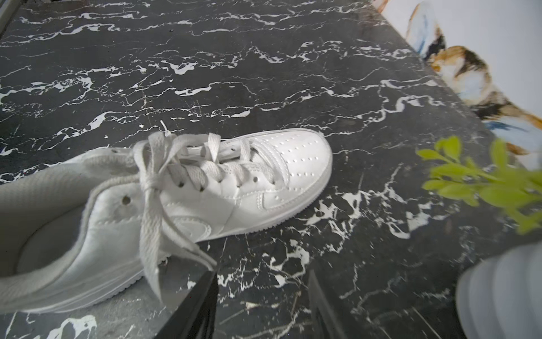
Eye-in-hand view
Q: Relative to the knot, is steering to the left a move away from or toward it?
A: toward
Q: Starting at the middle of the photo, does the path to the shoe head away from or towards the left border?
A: towards
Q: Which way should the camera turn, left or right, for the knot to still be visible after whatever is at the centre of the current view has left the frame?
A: left
